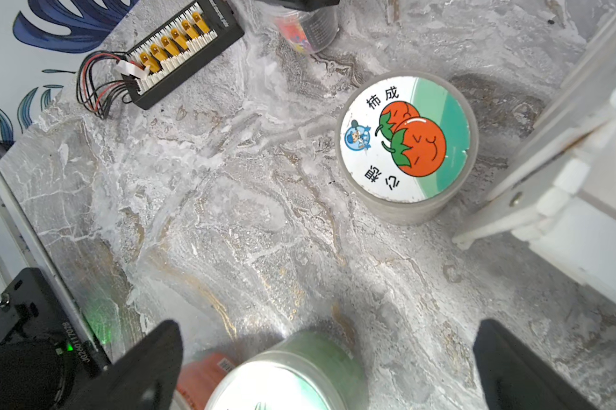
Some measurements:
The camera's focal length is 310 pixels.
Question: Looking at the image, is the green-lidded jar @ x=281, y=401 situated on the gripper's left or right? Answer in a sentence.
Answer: With respect to the fingers, the green-lidded jar @ x=281, y=401 is located on the left.

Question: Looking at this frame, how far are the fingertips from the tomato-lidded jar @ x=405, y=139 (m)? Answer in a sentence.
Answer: The tomato-lidded jar @ x=405, y=139 is located 0.121 m from the end effector's fingertips.

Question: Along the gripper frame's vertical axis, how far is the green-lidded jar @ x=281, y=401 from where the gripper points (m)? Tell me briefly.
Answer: Go 0.088 m down.

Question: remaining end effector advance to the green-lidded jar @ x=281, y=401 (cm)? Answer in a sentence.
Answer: The along-axis distance from the fingertips to the green-lidded jar @ x=281, y=401 works out to 3.0 cm.

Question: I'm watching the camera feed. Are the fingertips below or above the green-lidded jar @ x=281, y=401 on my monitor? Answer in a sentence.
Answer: In the photo, the fingertips are above the green-lidded jar @ x=281, y=401.

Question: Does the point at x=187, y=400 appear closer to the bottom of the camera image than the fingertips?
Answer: Yes.

